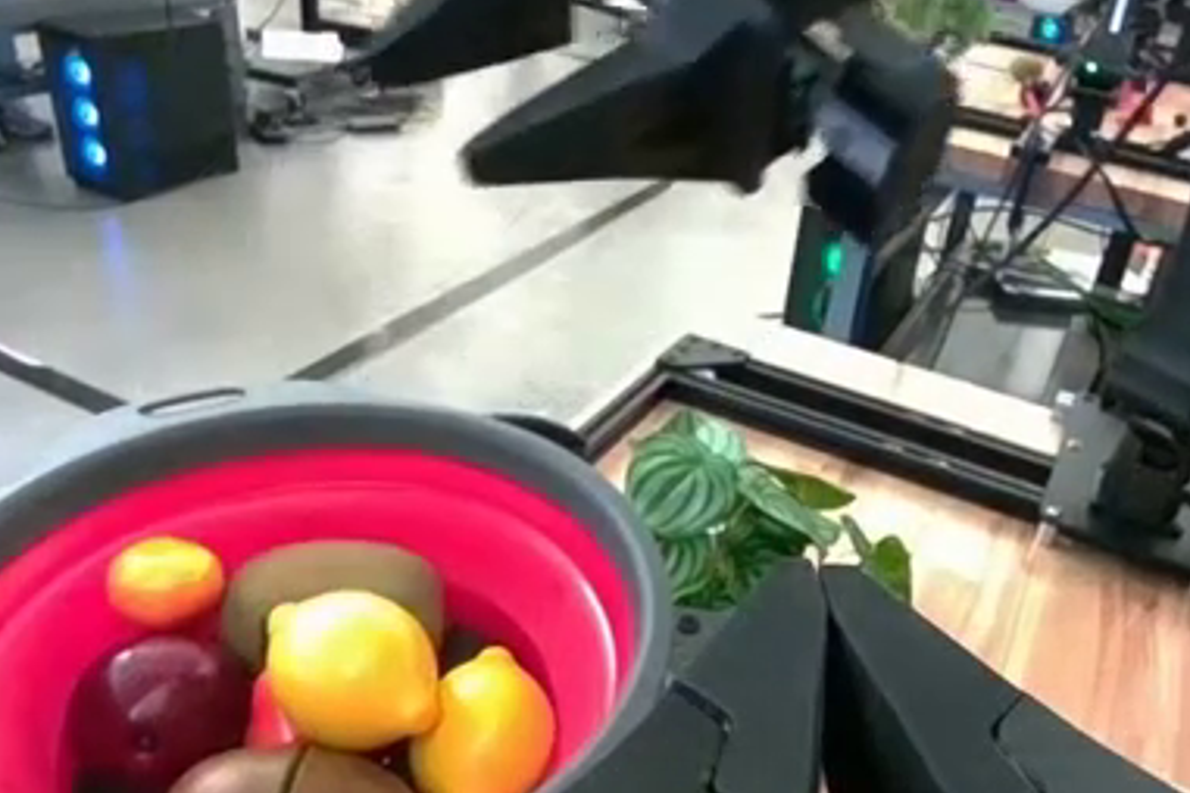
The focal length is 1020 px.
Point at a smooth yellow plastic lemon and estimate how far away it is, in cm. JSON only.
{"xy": [351, 663], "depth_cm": 27.3}
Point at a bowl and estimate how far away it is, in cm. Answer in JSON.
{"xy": [238, 472], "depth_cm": 34.0}
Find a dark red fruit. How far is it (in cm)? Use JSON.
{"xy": [163, 697], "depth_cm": 28.0}
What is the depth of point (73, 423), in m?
2.110
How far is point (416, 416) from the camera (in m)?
0.354
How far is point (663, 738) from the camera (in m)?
0.069
